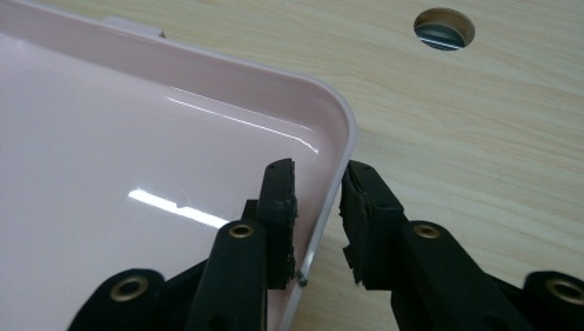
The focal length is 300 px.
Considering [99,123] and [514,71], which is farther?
[514,71]

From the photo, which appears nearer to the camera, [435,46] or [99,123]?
[99,123]

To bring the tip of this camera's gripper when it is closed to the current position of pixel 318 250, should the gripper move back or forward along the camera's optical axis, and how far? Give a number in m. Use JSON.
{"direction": "forward", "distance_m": 0.076}

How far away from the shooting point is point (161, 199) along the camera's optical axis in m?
0.16

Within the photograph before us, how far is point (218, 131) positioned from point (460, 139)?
0.551ft

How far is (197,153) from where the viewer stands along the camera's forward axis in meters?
0.17

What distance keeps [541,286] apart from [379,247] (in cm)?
3.2

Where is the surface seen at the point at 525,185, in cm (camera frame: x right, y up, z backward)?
(15.5, -1.4, -19.7)

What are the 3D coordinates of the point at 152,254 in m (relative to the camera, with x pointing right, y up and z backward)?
(-0.070, -0.045, -0.150)

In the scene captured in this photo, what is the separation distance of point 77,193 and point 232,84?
0.349 feet

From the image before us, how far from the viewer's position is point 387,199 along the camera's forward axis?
78 millimetres

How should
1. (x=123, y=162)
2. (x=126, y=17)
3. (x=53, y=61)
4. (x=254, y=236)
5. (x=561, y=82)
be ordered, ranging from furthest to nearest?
(x=126, y=17) → (x=561, y=82) → (x=53, y=61) → (x=123, y=162) → (x=254, y=236)

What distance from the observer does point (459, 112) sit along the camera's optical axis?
0.22 metres

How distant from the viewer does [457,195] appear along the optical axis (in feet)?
0.65

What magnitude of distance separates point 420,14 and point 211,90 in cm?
20.6

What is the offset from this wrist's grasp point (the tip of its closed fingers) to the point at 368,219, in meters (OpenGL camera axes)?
(0.011, -0.007, 0.037)

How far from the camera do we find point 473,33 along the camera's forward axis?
253 mm

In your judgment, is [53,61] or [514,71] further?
[514,71]

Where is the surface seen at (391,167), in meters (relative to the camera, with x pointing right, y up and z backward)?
(0.070, -0.002, -0.207)

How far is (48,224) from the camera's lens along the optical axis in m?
0.16

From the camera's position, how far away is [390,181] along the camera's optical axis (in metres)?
0.20

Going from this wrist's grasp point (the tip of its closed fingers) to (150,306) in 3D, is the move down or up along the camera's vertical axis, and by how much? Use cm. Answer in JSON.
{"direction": "down", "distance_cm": 1.9}

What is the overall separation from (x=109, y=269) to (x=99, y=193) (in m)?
0.04

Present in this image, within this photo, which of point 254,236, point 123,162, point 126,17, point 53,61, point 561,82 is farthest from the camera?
point 126,17

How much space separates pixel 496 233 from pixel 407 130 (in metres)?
0.09

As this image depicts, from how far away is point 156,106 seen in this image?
0.599ft

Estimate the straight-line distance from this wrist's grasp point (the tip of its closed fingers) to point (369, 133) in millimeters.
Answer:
121
